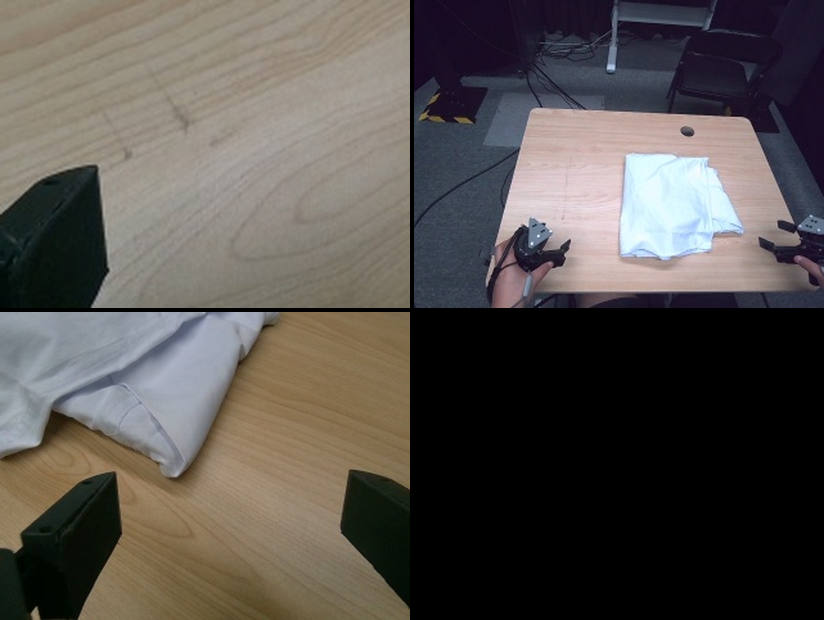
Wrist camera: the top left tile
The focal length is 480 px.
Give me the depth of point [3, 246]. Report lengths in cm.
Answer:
7.3
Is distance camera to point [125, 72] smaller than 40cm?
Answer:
yes
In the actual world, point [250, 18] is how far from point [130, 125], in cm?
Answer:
6.4
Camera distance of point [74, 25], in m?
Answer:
0.190
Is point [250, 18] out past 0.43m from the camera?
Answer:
no
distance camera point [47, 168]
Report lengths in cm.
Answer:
15.4
